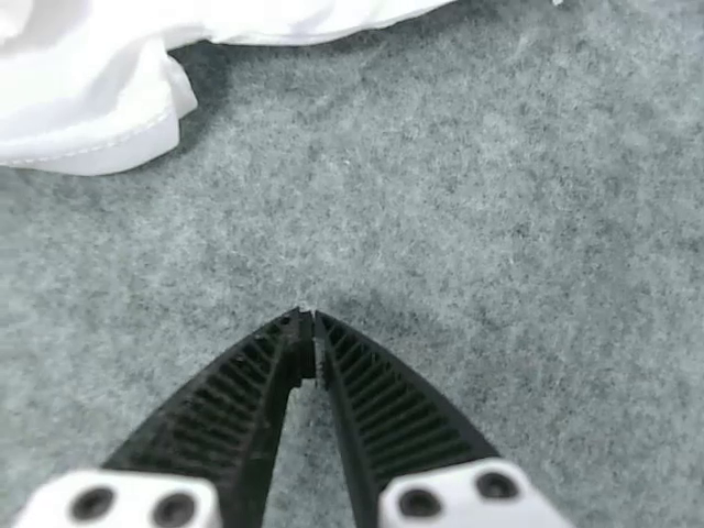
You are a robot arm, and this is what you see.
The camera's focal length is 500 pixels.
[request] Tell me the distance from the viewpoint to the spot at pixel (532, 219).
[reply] The camera is 150 mm from the spot at pixel (532, 219).
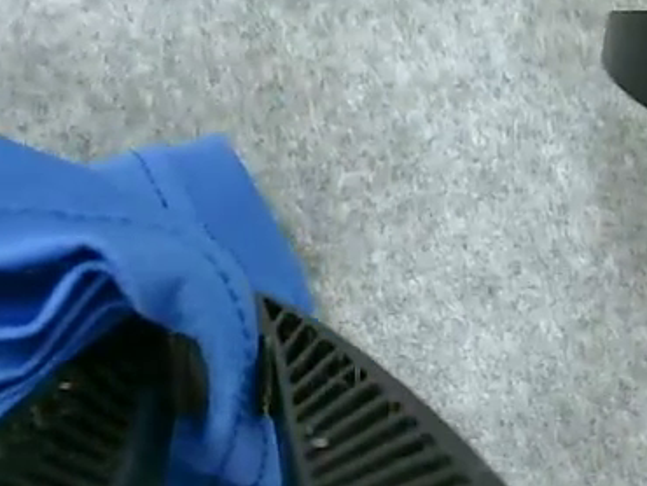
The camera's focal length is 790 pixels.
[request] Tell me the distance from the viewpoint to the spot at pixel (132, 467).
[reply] The camera is 93 mm from the spot at pixel (132, 467).
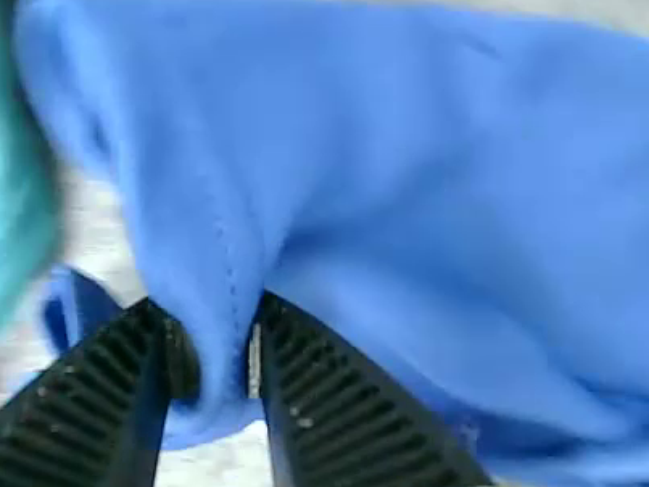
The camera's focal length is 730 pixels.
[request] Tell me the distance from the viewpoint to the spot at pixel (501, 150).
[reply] The camera is 159 mm from the spot at pixel (501, 150).
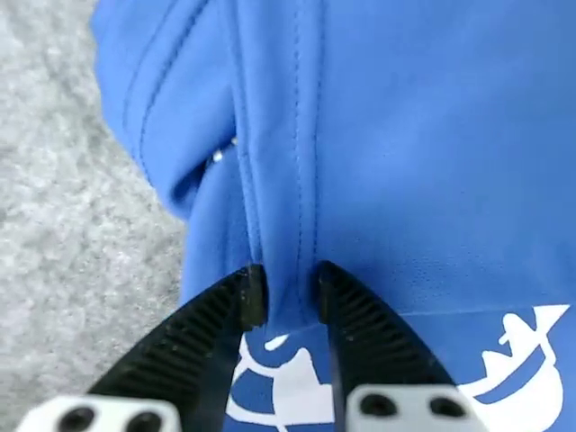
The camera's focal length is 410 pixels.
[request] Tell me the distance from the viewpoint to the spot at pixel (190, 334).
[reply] The camera is 98 mm from the spot at pixel (190, 334).
